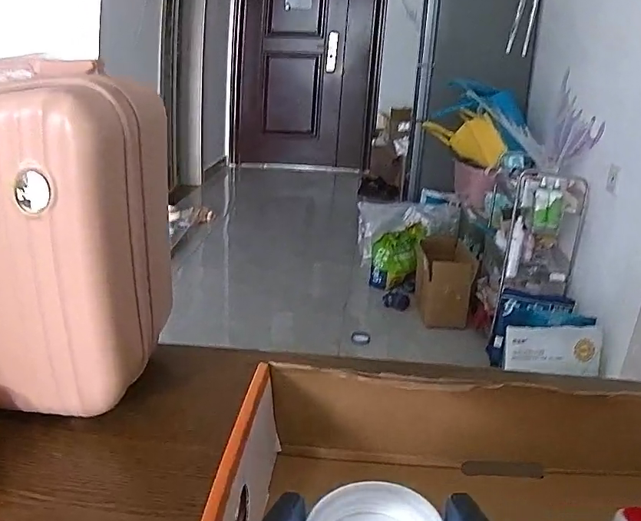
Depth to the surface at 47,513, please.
Approx. 30.2 cm

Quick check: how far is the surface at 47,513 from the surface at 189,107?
Approx. 378.1 cm

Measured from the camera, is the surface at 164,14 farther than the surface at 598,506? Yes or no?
Yes

